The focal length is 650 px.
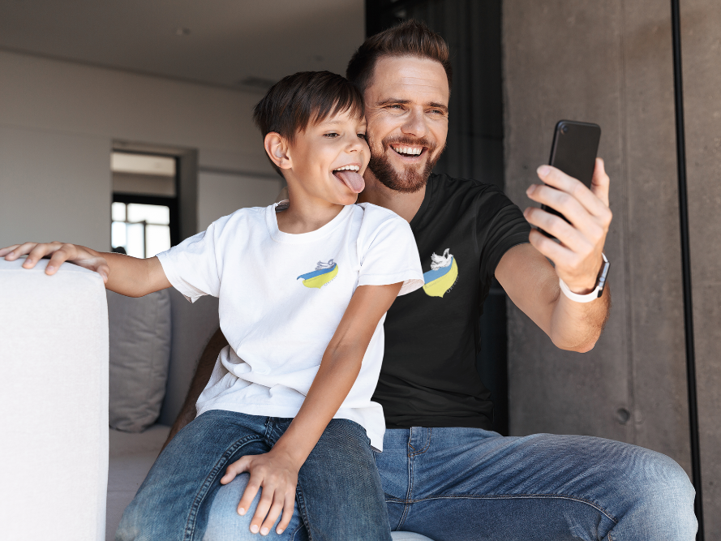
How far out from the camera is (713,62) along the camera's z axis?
6.89 ft

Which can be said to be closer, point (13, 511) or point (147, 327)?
point (13, 511)

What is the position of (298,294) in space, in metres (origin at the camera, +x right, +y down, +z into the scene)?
(-0.12, 0.04, 1.22)

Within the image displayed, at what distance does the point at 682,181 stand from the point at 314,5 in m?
3.82

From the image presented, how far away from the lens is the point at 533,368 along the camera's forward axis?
106 inches

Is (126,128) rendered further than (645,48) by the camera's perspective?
Yes

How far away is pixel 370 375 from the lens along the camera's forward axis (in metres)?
1.23

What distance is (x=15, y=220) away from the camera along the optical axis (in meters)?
6.06

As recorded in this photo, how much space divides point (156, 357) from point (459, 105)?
6.16ft

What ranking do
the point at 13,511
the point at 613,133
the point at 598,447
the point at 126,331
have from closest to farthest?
the point at 13,511 → the point at 598,447 → the point at 126,331 → the point at 613,133

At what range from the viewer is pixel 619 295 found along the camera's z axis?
2.35 m

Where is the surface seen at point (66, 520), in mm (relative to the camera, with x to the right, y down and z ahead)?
(-397, 337, 874)

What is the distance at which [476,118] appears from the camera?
301cm

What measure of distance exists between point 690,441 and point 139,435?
1691mm

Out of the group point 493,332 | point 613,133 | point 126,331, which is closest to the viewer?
point 126,331

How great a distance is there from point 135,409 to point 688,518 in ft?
5.11

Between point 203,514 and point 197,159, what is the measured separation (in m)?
6.56

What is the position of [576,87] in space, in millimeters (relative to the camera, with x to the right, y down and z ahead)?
(841, -715, 2544)

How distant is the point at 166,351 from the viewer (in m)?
2.05

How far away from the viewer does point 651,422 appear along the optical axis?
227 cm

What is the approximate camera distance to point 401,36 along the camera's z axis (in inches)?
67.7

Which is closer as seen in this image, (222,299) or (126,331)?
(222,299)

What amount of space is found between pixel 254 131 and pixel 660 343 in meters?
5.91
